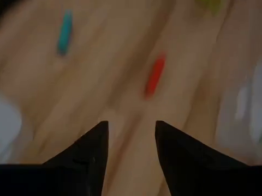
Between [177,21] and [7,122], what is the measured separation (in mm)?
382

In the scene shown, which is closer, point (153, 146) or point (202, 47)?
point (153, 146)

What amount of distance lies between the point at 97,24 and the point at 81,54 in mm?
78

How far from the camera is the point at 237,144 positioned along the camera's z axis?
31.3cm

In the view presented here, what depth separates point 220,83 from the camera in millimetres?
367

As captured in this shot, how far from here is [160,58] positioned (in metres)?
0.34

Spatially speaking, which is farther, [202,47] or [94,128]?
[202,47]

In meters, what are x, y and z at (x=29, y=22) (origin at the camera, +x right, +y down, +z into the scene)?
(-0.194, -0.144, 0.321)

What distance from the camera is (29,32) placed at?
31.4 cm

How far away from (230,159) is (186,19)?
408mm

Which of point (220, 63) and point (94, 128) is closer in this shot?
point (94, 128)

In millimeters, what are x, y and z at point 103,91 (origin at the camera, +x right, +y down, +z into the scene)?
(-49, -12, 307)

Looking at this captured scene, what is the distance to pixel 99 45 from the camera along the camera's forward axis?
13.24 inches

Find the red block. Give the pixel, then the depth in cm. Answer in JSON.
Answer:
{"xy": [155, 76], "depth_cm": 32.2}

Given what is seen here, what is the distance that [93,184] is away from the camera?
2.65 inches

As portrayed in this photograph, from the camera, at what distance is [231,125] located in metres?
0.34

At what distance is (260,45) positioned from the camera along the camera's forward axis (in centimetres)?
43.0

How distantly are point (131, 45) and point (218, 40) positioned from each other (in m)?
0.20
